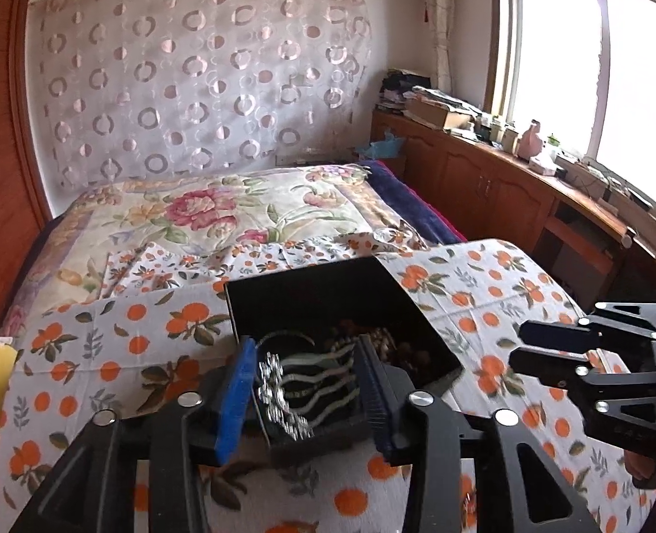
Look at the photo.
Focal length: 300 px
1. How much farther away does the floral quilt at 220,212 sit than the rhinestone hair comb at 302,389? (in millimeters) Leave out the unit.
782
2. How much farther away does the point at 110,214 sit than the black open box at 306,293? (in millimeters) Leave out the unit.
626
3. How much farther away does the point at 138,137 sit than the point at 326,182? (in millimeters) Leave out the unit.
264
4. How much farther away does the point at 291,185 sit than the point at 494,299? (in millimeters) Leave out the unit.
866
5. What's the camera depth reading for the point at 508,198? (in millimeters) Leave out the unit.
1218
